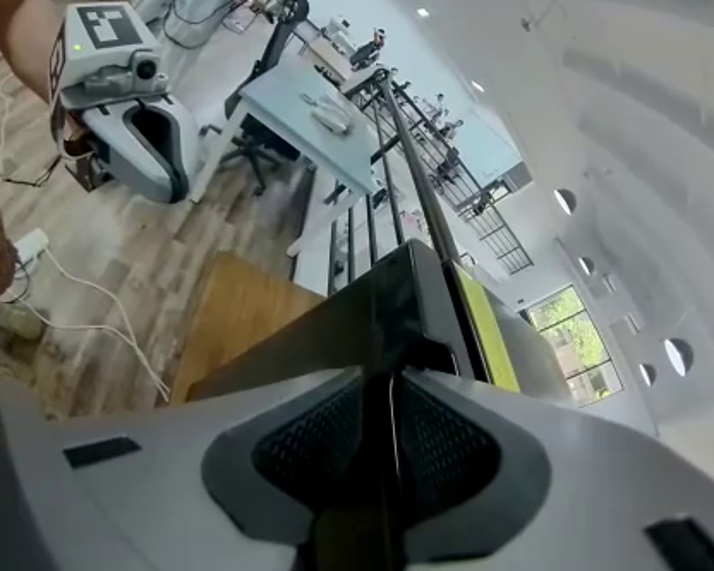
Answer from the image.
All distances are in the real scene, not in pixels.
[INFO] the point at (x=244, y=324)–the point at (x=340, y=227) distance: 1.4 m
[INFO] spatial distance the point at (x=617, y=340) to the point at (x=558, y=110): 5.1 m
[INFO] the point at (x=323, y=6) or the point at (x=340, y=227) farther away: the point at (x=323, y=6)
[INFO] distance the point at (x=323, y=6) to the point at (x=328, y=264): 5.3 m
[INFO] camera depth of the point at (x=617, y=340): 4.2 m
